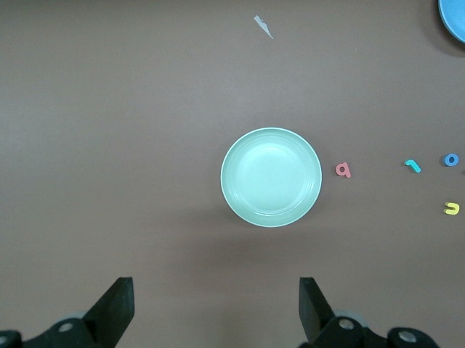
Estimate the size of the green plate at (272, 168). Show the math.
Physical span ≈ 19.5 cm
Edge pixels: (221, 177), (321, 177)
Span in pixels = 321 - 221 = 100 px
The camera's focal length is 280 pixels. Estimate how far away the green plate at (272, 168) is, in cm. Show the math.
Distance from the camera = focal length * physical span / span in pixels = 280 * 19.5 / 100 = 54.6 cm
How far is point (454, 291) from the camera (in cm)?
57.8
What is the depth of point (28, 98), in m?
0.585
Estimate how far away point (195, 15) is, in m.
0.545
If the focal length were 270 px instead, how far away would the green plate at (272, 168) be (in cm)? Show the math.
Distance from the camera = focal length * physical span / span in pixels = 270 * 19.5 / 100 = 52.6 cm
